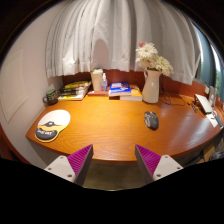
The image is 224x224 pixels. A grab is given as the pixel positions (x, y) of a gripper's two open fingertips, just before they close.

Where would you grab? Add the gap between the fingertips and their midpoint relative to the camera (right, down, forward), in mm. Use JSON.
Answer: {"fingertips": [[143, 123], [159, 123]], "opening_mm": 89, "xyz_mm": [187, 55, 381]}

